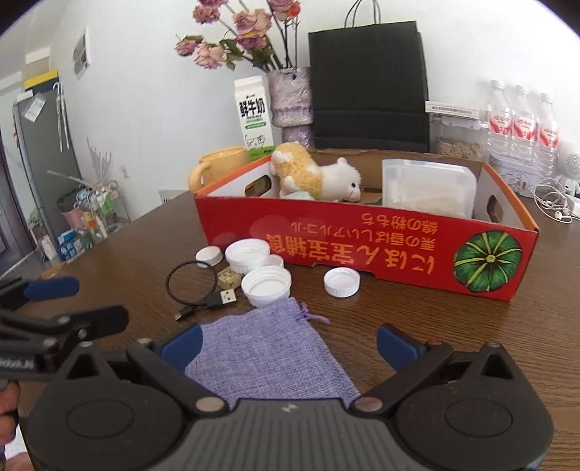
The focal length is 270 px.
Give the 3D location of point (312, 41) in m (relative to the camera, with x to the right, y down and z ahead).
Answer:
(0.048, -0.489, 0.449)

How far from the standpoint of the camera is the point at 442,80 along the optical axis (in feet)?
1.422

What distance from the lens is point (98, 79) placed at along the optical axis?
1.084m

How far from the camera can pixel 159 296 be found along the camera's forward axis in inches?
9.86

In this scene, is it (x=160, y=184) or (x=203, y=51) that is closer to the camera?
(x=203, y=51)

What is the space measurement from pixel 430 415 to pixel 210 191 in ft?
0.968

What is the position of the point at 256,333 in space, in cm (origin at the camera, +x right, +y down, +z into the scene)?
(-2.5, 5.2, 19.0)

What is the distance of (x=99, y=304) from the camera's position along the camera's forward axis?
252 millimetres

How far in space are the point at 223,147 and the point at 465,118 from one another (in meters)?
0.789

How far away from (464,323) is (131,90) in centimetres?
154.7

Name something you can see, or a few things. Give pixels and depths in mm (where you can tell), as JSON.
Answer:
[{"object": "red box", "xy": [363, 250], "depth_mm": 219}, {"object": "bench", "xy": [453, 326], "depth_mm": 173}, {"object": "small beige block", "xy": [229, 278], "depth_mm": 242}, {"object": "plush toy", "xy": [315, 178], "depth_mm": 344}, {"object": "clear plastic container", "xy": [428, 188]}, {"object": "purple pouch", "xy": [268, 359], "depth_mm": 170}]

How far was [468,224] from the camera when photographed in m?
0.163

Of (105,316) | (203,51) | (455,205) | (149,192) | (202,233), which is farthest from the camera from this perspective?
(149,192)

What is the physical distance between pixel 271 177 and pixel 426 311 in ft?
0.967

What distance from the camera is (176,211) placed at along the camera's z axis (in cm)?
45.9

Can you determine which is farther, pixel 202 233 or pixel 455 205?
pixel 202 233

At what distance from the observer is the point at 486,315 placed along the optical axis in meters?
0.174

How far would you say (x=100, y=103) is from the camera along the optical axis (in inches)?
46.92
